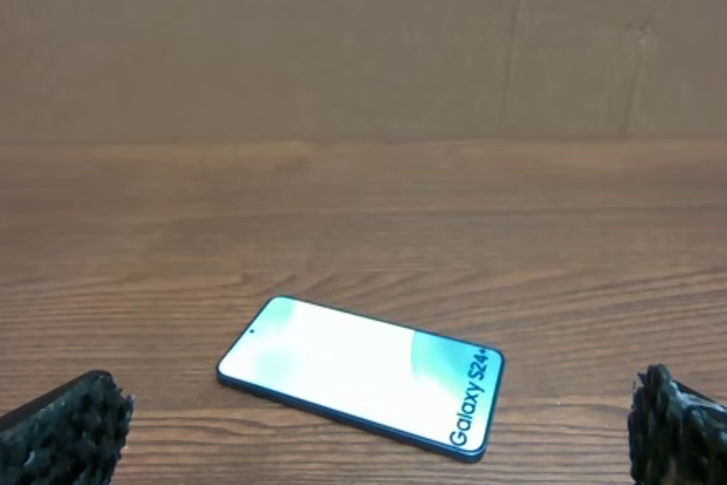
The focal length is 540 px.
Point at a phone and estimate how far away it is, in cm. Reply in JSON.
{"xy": [401, 381], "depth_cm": 30.3}
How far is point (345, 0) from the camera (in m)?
0.551
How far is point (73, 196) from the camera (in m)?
0.503
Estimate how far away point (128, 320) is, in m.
0.357
